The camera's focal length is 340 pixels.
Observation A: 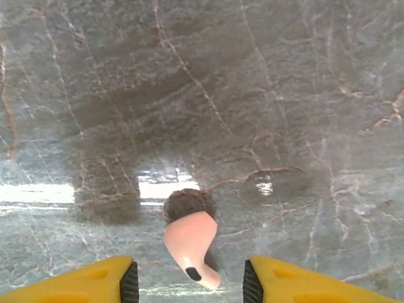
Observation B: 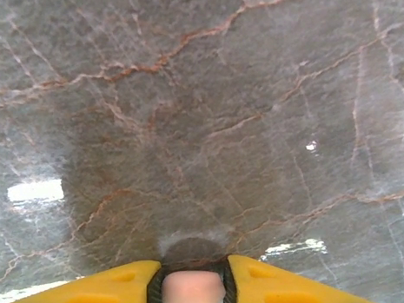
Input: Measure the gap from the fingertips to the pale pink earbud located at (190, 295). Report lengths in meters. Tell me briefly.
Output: Around 0.008 m to the pale pink earbud located at (190, 295).
